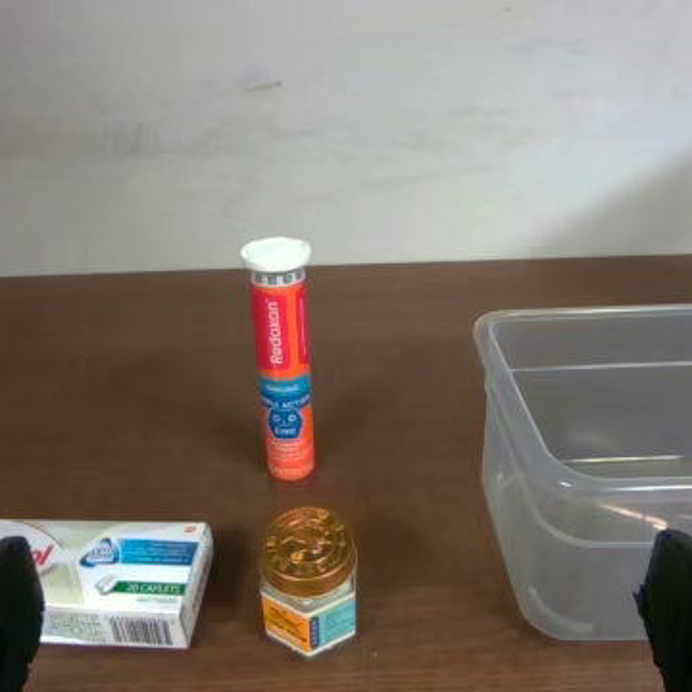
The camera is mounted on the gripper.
Distance from the jaw tips to the gold embossed lid seen at (310, 558) along the approach axis? Round it. Tell me briefly.
=> Estimated 0.11 metres.
What's the horizontal offset of the white Panadol box seen at (122, 569) from the tool tip in this view? Round it. Tell me briefly.
=> My estimate is 0.10 metres to the left.
Is the gripper currently to the right of the container seen at (275, 256), so that it must move left?
=> Yes.
Tell me if the gold embossed lid seen at (310, 558) is further right than the fingers.
=> No.
Distance from the jaw tips to the white Panadol box seen at (122, 569) along the approach axis? Round it. Tell me briefly.
=> I'd say 0.13 metres.
Still short of the container seen at (275, 256) after the jaws advance 0.5 metres straight ahead?
=> No.
